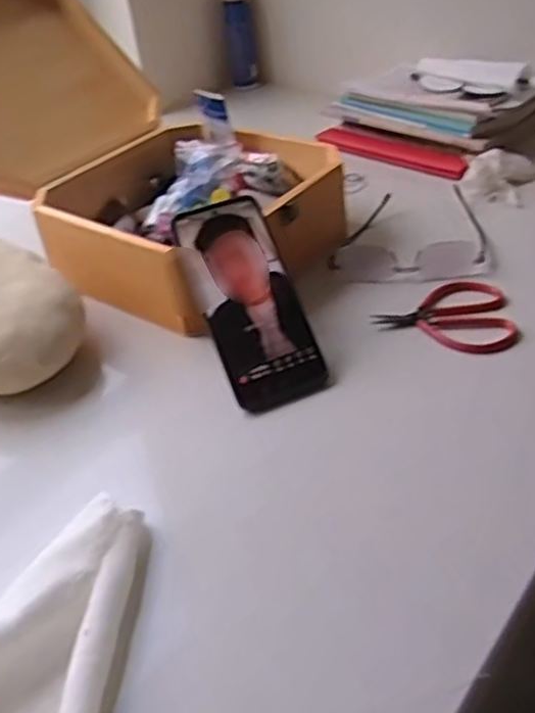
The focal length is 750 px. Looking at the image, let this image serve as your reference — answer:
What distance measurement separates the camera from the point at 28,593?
43.1 centimetres

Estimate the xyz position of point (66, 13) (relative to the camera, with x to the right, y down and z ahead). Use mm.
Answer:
(-238, -407, 861)

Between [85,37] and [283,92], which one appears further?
[283,92]

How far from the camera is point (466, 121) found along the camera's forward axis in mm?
828

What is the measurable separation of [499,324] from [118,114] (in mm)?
506

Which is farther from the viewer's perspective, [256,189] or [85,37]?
[85,37]

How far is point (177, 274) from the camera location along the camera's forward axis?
0.602 m

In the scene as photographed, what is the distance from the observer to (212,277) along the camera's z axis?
578 millimetres

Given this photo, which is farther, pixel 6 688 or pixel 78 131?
pixel 78 131

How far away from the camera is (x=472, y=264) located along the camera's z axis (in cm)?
68.6

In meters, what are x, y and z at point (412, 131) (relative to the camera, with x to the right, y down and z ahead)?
(0.173, -0.268, 0.871)

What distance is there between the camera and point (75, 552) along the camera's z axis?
0.452 m

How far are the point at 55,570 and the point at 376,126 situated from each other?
66.5 cm

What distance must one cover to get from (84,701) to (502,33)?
0.917 meters

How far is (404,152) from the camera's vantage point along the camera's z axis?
0.886 metres

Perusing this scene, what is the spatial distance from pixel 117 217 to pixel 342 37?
532 millimetres

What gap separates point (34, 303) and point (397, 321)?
0.297m

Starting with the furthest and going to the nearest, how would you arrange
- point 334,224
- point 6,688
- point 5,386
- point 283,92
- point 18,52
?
1. point 283,92
2. point 18,52
3. point 334,224
4. point 5,386
5. point 6,688

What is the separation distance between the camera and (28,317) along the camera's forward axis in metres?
0.586

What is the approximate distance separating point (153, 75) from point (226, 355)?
0.806 metres

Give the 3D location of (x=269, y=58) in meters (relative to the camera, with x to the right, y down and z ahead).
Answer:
(0.002, -0.482, 1.179)

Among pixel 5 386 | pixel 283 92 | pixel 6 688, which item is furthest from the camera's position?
pixel 283 92

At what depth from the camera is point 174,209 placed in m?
0.758
